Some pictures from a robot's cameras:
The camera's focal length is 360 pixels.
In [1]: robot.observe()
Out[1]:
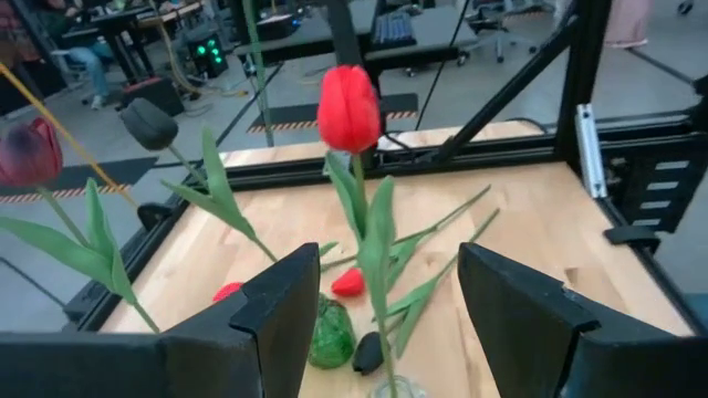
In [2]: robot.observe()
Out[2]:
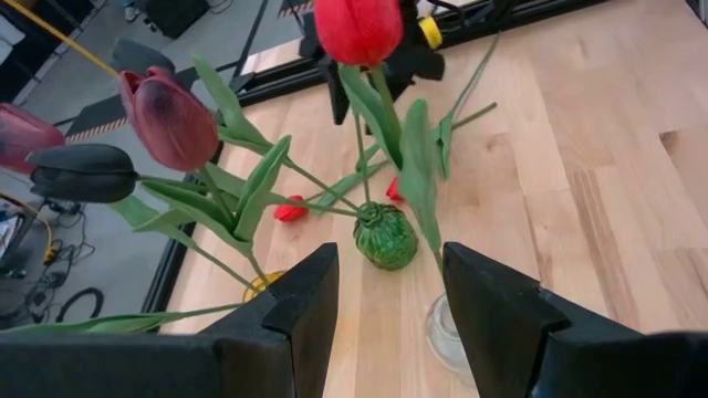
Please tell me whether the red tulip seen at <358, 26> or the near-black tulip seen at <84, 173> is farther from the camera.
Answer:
The near-black tulip
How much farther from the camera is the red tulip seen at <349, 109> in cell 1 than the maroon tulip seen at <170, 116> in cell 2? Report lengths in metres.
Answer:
0.040 m
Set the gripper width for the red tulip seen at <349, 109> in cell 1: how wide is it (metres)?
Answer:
0.033 m
